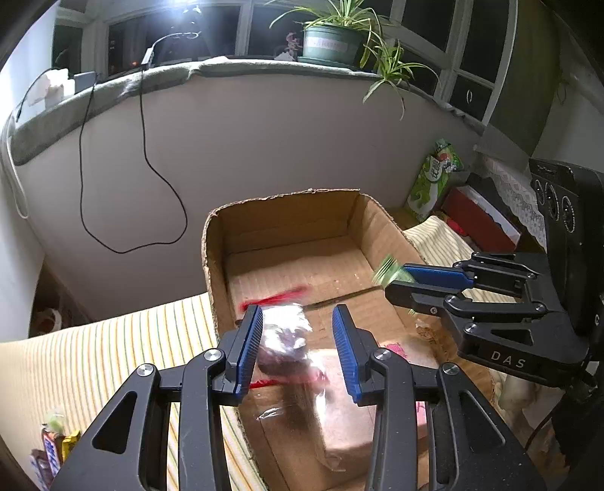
Q: Do you think point (241,284) or point (258,440) is closer to the camera?
A. point (258,440) B. point (241,284)
A: A. point (258,440)
Q: is point (271,297) closer than 30 centimetres to the camera
A. No B. Yes
A: B. Yes
Q: Point (146,360) from point (271,297), distance?
A. 13.3 centimetres B. 8.5 centimetres
A: A. 13.3 centimetres
Q: Would you say point (334,360) is behind point (378,355), depth-wise, from the camera's view?
A. No B. Yes
A: B. Yes
Q: Checking: how far is point (427,127) from my camera right now?
A. 80.7 centimetres B. 57.4 centimetres
A: B. 57.4 centimetres
Q: camera to point (146,360) distance pls
A. 15.4 centimetres B. 8.0 centimetres
A: A. 15.4 centimetres
